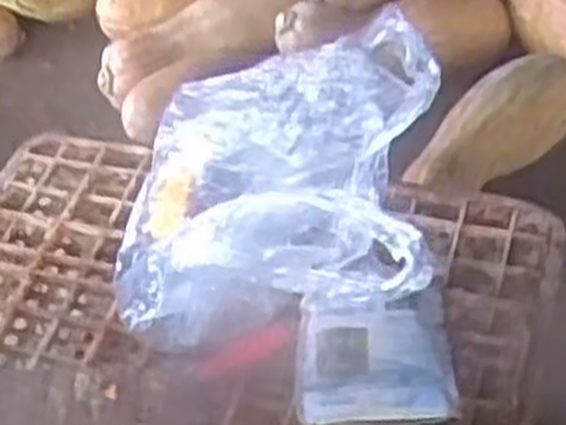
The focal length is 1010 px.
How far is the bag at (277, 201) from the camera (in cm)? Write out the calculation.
Opposite edges: (384, 9), (384, 302)
Real size ≈ 21.7 cm
Size in pixels = 302 - 9 = 293 px
Depth = focal length · real size / size in pixels = 1010 · 21.7 / 293 = 74.8 cm
